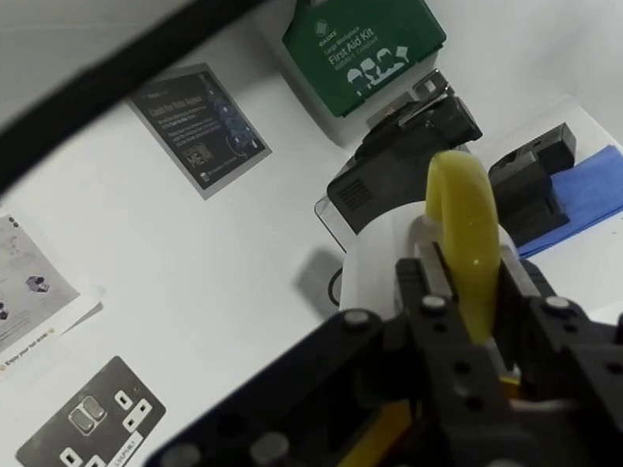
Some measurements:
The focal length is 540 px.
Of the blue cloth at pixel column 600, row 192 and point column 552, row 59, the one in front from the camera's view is the blue cloth at pixel column 600, row 192.
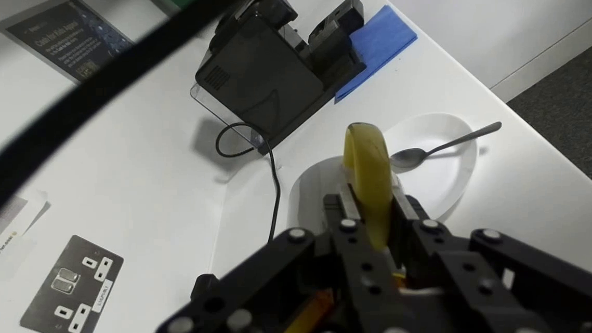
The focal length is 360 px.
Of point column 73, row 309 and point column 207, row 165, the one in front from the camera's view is point column 73, row 309.
